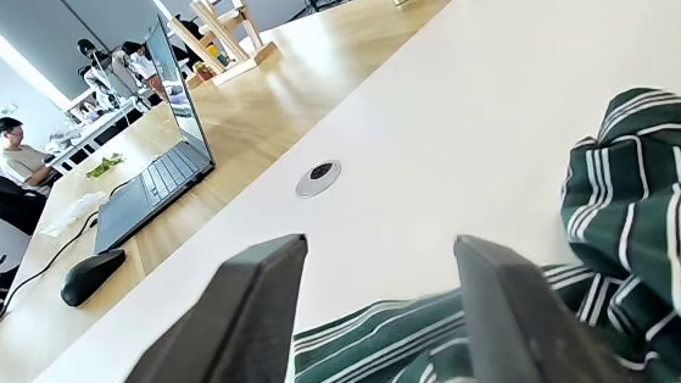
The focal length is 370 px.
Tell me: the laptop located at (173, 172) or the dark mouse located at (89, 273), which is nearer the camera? The dark mouse.
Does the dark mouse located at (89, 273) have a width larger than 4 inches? No.
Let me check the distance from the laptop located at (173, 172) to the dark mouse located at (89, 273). Roughly 9.1 inches.
